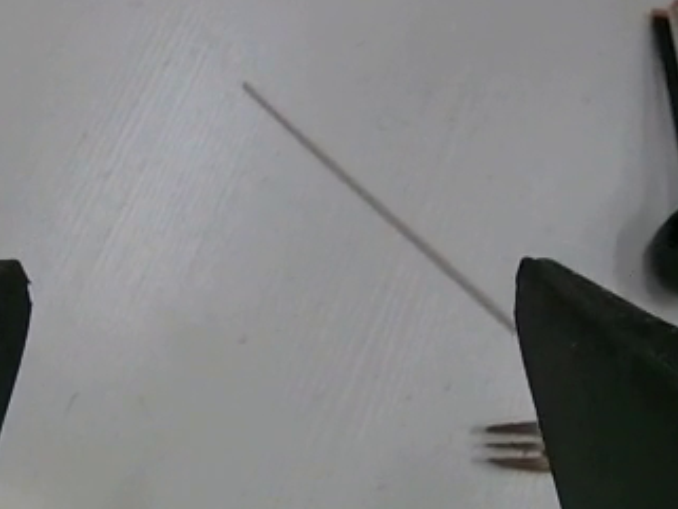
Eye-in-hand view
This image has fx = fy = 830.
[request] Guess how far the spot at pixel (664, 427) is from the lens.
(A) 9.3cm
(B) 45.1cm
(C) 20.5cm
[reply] A
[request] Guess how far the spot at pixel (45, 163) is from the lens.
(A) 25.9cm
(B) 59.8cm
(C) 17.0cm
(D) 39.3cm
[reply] D
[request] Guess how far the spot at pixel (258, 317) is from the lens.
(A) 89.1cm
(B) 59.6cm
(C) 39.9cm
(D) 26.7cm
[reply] C
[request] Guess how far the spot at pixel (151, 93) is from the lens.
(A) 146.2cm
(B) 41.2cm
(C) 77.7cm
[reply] B
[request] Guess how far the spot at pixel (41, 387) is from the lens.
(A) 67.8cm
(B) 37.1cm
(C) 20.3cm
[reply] B
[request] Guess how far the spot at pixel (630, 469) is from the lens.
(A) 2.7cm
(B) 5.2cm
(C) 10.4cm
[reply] C
